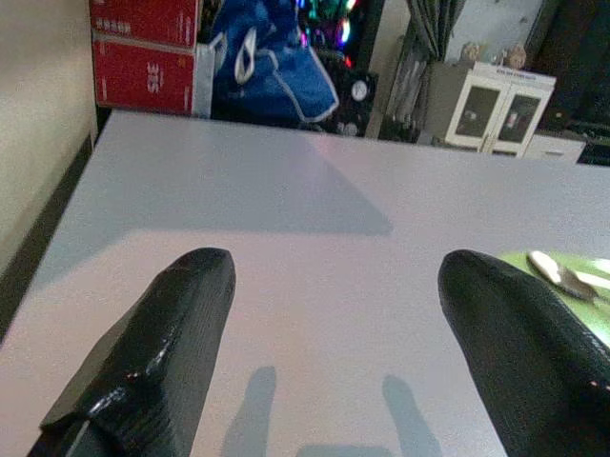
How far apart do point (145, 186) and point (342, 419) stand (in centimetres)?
28.9

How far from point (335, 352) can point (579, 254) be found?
13.49 inches

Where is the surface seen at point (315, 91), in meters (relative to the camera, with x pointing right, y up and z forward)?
(0.014, 0.287, 0.820)

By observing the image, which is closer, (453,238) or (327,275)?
(327,275)

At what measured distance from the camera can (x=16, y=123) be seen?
0.31 m

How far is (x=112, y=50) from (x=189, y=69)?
0.12 metres

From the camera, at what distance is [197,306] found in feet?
0.24

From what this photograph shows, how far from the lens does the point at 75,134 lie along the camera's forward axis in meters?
0.50

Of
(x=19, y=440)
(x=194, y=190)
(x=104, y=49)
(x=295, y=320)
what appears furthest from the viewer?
(x=104, y=49)

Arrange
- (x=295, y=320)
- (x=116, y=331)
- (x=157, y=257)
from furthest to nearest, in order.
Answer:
(x=157, y=257)
(x=295, y=320)
(x=116, y=331)

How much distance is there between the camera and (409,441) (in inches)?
7.06

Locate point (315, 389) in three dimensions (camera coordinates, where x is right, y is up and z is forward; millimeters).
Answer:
(3, -82, 195)

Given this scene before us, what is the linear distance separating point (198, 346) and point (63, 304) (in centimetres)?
18.5

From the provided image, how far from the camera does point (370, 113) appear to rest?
3.602 ft

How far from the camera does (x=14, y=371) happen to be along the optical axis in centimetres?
17.3

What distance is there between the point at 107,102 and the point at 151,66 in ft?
0.30

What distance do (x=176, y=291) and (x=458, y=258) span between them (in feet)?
0.21

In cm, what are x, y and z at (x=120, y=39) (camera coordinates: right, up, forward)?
(-29.3, 29.2, 60.0)

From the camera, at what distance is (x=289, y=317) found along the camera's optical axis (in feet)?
0.79

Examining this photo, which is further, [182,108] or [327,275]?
[182,108]

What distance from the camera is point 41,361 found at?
0.589ft

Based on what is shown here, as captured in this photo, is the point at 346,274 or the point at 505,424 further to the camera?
the point at 346,274

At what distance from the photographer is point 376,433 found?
7.07 inches
